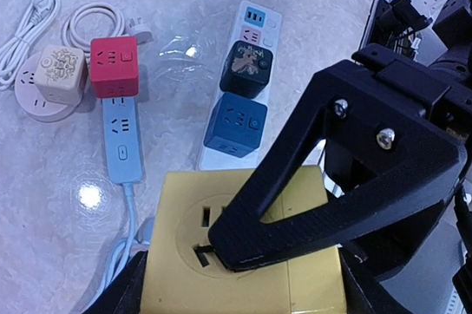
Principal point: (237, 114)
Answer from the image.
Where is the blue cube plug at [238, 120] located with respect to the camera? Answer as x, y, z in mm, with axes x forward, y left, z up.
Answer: (366, 0, -7)
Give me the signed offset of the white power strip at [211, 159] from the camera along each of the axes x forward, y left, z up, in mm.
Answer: (404, 35, -60)
